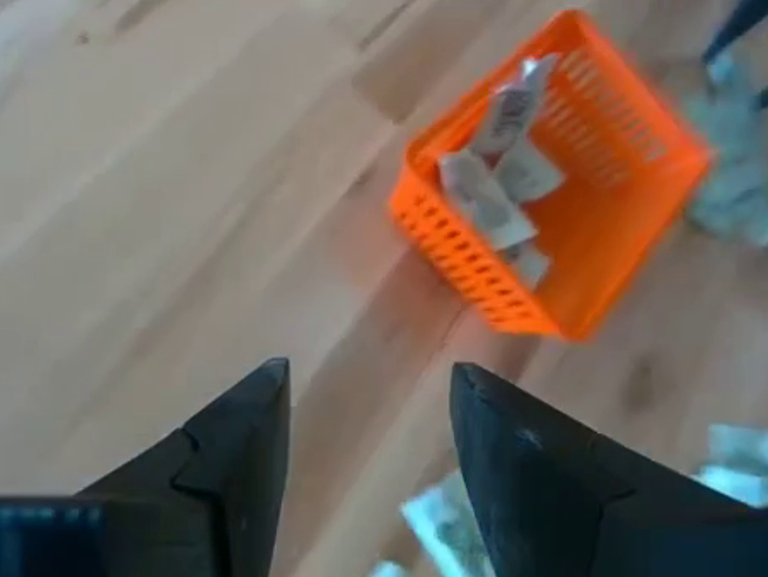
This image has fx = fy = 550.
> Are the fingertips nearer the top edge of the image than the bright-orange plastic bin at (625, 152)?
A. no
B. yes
A. no
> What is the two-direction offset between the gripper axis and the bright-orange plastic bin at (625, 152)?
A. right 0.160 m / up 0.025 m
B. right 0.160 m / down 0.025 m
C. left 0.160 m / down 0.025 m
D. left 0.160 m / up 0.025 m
A. right 0.160 m / up 0.025 m
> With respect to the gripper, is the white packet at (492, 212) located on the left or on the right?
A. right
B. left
A. right
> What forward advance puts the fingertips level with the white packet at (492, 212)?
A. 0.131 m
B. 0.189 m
B. 0.189 m
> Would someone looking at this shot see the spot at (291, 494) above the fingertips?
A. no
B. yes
A. no
